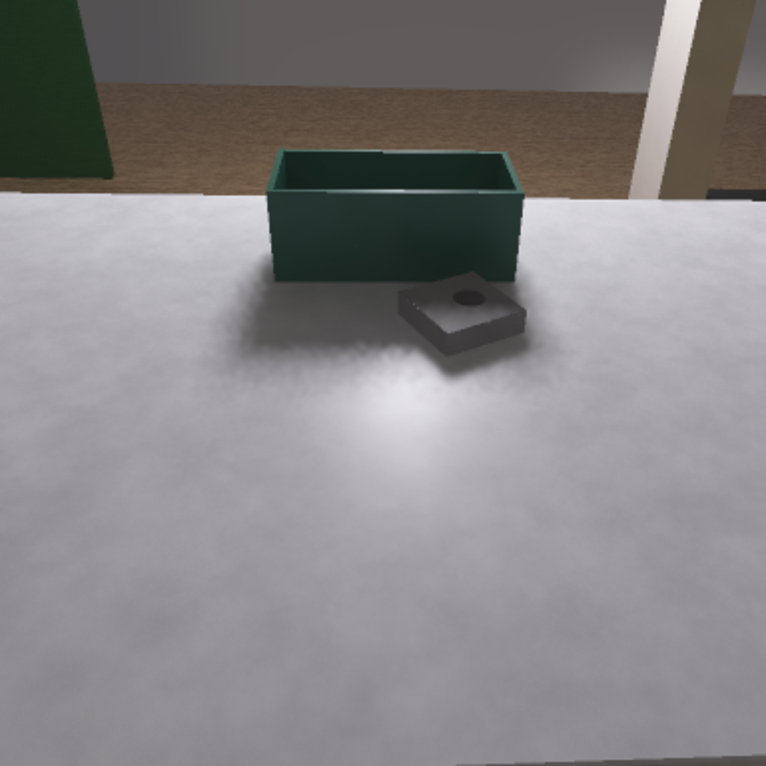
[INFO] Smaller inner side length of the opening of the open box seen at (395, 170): 125 mm
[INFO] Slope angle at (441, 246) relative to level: 90 deg
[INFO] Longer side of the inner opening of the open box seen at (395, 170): 270 mm
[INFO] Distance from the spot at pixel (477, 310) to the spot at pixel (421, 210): 141 mm
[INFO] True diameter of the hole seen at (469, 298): 36 mm
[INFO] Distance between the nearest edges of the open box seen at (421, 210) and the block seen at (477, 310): 26 mm
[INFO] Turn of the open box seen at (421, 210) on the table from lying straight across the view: 1 deg
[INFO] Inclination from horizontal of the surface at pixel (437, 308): 1 deg
